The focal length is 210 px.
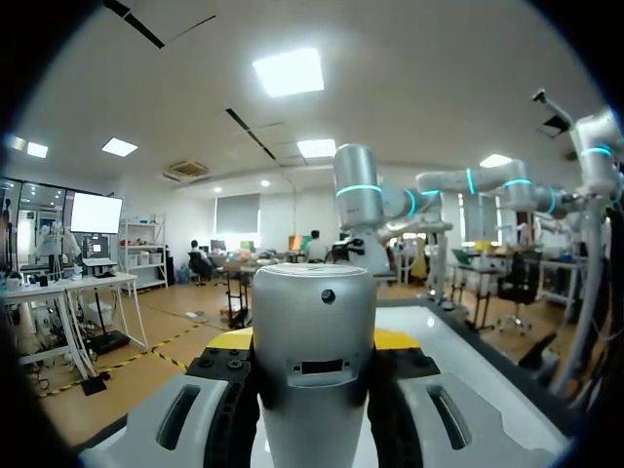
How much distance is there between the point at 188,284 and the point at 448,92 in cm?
603.7

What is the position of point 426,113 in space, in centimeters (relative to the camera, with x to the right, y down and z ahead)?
(142.3, -165.3, 202.8)

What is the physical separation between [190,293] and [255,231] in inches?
87.89

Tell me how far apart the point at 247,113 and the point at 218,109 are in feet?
1.22

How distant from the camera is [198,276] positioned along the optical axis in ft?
15.30

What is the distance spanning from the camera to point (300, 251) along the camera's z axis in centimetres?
467.8

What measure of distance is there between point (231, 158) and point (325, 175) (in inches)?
79.76

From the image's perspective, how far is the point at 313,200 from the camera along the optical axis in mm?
4907

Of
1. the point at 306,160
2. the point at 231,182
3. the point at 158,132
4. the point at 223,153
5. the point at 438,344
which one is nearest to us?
the point at 438,344

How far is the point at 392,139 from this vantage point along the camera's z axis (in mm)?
2882

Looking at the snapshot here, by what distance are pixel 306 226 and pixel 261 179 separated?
1525 mm

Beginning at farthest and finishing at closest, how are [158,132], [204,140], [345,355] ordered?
[204,140], [158,132], [345,355]

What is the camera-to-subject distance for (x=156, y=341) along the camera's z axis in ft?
4.86

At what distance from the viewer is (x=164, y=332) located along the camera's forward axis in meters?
1.72

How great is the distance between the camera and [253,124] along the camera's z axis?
240.6 cm

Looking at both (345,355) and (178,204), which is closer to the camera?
(345,355)

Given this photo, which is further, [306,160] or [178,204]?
[178,204]

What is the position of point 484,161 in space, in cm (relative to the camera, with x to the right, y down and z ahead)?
(347.3, -165.4, 300.1)

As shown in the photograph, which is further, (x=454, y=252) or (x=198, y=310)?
(x=198, y=310)

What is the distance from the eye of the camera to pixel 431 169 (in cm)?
381.0

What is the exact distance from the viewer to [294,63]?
4.329 ft

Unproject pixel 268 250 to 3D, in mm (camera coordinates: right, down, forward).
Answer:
(-1176, 224, 4957)

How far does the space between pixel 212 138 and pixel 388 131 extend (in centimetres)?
267.2
